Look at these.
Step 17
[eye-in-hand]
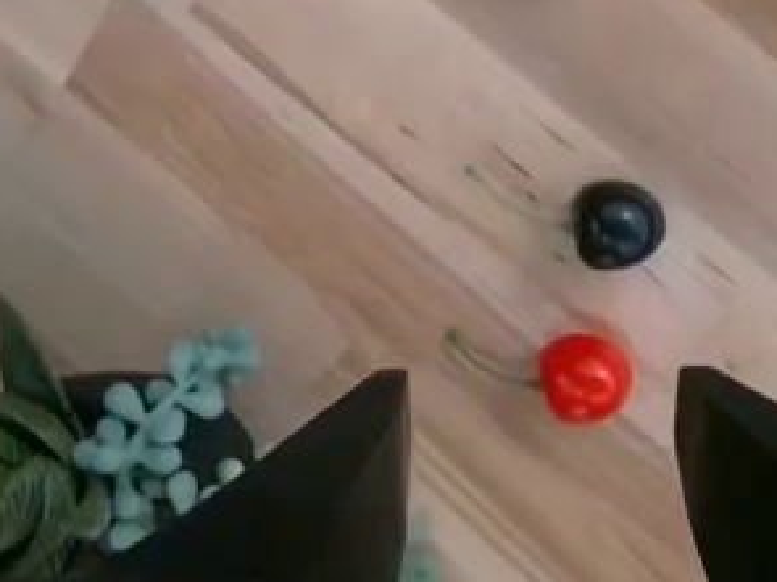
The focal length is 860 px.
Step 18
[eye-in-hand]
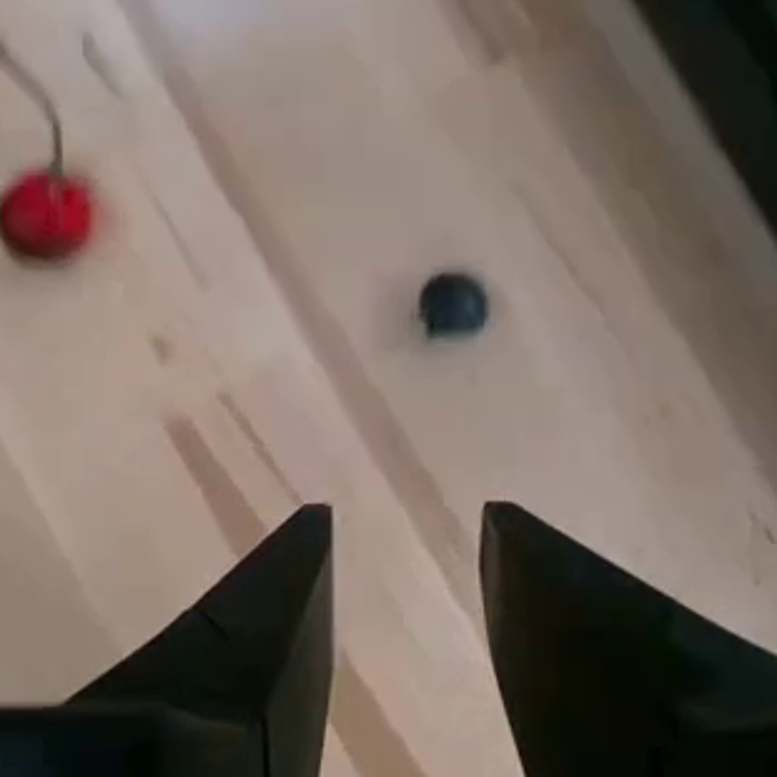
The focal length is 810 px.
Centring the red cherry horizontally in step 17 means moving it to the left.
